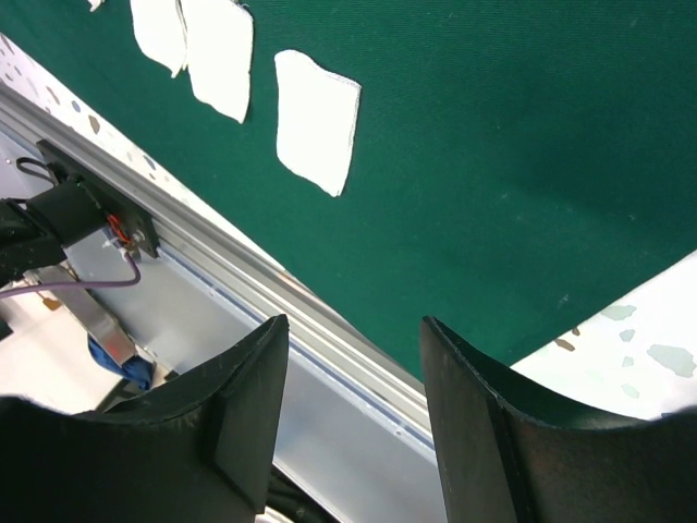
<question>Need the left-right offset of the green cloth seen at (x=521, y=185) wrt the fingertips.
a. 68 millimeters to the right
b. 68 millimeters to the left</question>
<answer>a</answer>
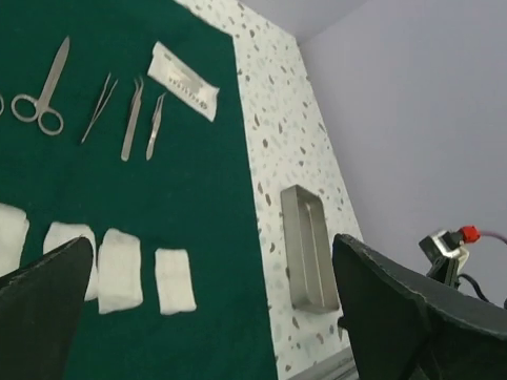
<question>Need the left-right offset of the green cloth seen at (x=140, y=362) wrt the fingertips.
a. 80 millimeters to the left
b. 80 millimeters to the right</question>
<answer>a</answer>
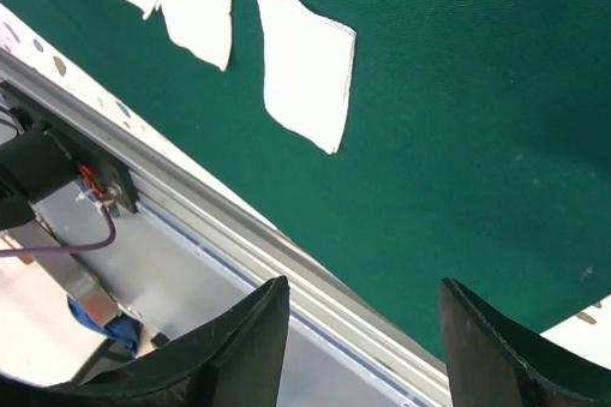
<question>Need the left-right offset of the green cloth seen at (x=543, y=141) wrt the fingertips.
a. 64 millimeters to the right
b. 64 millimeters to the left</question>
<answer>a</answer>
